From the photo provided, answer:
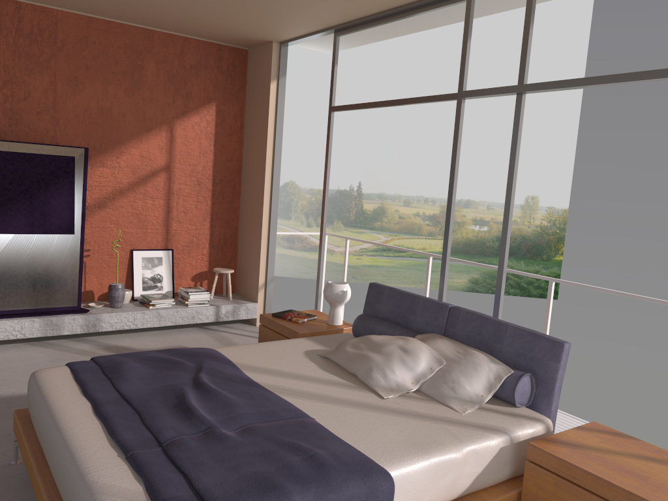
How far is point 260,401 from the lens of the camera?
2.88 m

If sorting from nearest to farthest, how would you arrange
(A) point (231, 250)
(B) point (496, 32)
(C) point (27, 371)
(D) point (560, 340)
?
1. (D) point (560, 340)
2. (C) point (27, 371)
3. (A) point (231, 250)
4. (B) point (496, 32)

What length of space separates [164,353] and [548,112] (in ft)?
71.6

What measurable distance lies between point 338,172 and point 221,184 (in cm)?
1666

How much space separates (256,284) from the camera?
6.61 meters

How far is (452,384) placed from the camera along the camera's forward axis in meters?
3.16

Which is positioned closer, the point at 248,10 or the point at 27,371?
the point at 27,371

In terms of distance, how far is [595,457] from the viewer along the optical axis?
2591 mm

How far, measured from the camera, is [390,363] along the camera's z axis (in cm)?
332

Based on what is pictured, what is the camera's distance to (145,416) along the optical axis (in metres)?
2.60

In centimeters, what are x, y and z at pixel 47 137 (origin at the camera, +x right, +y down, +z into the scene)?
(-279, -110, 563)

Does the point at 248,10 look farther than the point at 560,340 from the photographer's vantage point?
Yes

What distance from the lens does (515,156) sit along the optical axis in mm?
3879

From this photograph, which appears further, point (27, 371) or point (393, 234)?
point (393, 234)

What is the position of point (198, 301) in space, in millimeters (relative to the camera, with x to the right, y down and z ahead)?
(-1451, 542, 6201)

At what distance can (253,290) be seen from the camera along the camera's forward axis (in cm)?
666

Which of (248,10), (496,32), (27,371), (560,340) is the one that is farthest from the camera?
(496,32)

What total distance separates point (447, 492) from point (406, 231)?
68.5 ft

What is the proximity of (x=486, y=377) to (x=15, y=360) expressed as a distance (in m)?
3.96

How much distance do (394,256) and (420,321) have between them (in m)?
19.5

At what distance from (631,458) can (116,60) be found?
222 inches

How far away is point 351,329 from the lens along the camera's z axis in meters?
4.24

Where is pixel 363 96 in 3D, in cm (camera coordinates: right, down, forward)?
(114, -604, 2276)
